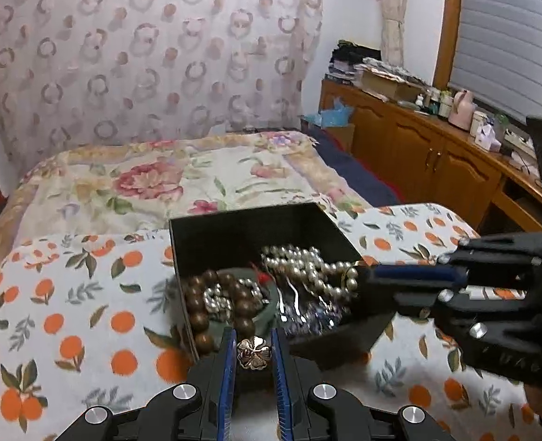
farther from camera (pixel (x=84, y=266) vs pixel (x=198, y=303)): pixel (x=84, y=266)
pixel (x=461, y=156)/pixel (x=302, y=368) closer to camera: pixel (x=302, y=368)
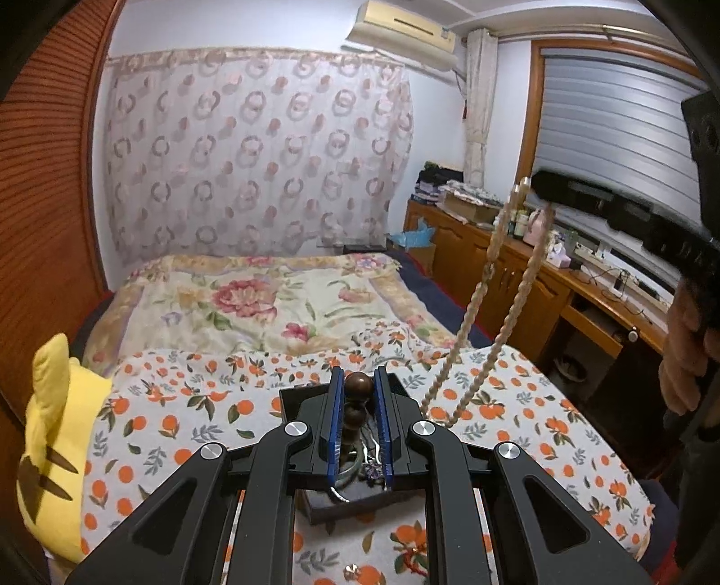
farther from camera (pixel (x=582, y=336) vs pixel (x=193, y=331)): pixel (x=582, y=336)
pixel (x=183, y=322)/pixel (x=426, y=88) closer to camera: pixel (x=183, y=322)
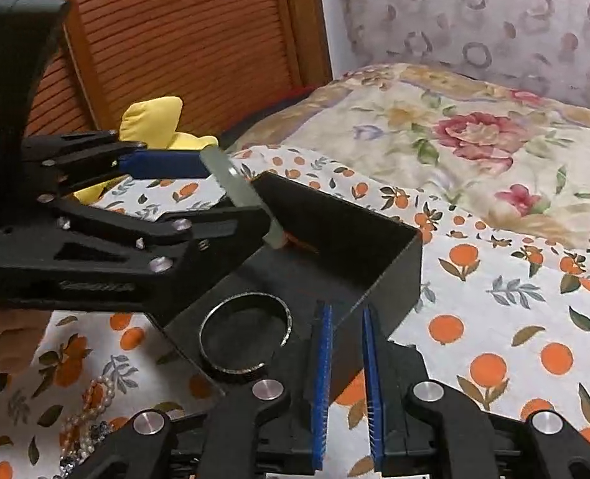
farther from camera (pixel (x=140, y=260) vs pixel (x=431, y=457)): pixel (x=140, y=260)
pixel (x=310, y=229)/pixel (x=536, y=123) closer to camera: pixel (x=310, y=229)
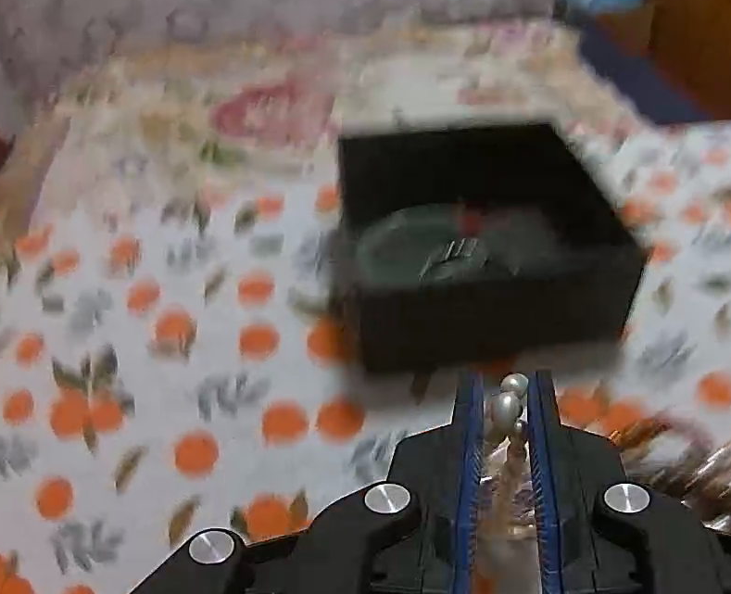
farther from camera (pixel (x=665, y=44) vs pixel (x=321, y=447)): pixel (x=665, y=44)
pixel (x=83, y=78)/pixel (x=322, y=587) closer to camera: pixel (x=322, y=587)
